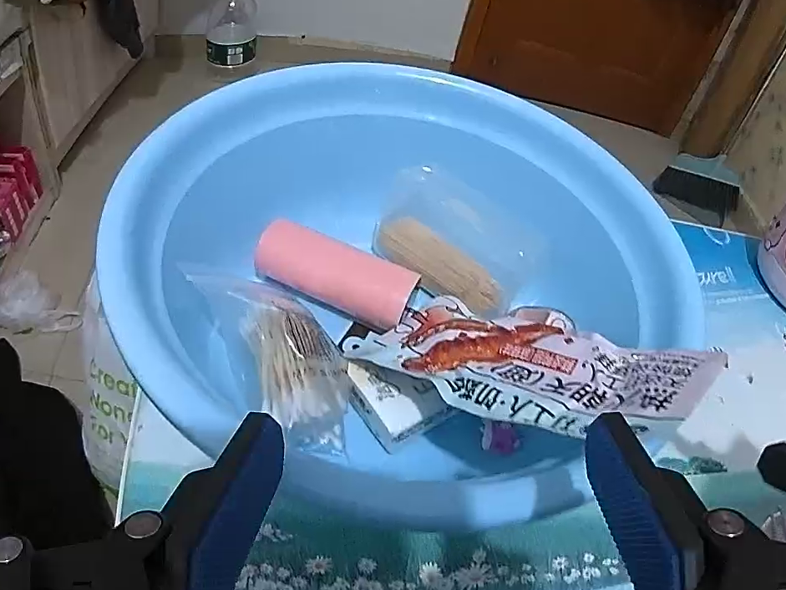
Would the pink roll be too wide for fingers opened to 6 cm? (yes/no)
no
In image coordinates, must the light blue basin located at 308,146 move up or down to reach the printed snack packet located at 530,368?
down
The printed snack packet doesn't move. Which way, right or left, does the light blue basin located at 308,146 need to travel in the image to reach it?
right
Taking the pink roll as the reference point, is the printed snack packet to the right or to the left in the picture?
right
